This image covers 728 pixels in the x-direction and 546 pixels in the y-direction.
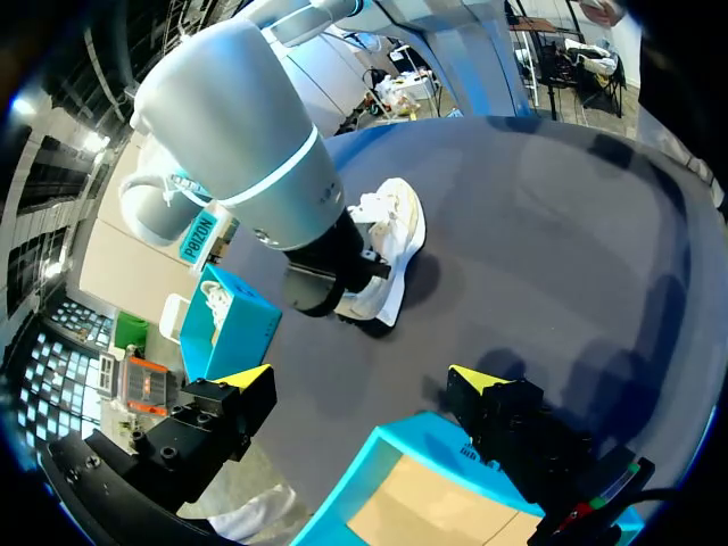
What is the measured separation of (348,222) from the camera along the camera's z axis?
0.818 ft

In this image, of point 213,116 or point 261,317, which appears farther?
point 261,317

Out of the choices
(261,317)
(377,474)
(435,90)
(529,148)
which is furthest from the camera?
(435,90)

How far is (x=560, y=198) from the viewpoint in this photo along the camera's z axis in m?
0.286

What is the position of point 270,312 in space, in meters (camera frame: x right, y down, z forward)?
(-0.221, 0.081, 0.546)

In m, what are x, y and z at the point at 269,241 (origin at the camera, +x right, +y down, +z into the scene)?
(-0.078, -0.031, 0.191)

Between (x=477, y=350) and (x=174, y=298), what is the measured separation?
7.848 feet

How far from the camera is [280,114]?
11.4 cm

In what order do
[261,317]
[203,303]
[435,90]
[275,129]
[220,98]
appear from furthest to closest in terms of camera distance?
[435,90], [203,303], [261,317], [275,129], [220,98]

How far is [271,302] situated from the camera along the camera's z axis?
622mm

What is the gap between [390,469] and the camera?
281 mm

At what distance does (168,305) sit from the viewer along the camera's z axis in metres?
1.699

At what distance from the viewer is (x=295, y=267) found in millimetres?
270

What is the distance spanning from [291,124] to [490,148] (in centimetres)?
45.5

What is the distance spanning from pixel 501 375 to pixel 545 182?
0.335 metres

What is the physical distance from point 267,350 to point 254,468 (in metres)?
0.337

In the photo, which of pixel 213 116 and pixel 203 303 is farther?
pixel 203 303

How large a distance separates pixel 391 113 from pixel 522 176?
2304mm

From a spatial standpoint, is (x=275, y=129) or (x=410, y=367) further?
(x=410, y=367)

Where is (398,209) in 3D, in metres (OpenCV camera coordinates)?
(0.061, -0.114, 0.384)

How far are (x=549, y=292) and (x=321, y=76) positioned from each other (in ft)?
9.395

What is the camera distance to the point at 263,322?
1.757 feet

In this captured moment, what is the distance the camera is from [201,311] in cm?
72.1
